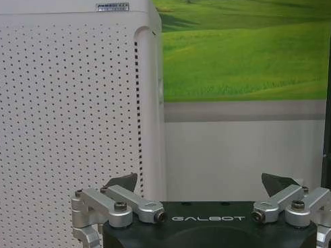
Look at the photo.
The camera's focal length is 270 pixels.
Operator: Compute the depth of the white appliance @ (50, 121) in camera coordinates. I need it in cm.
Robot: 61.2 centimeters
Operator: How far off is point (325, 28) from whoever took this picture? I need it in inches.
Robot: 38.1 inches
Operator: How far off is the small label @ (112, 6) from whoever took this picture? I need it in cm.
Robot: 55.4 centimeters
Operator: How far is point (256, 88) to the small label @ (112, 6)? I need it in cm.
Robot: 69.1 centimeters
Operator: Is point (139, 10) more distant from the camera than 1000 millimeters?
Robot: no
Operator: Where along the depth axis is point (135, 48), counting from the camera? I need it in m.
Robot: 0.572 meters
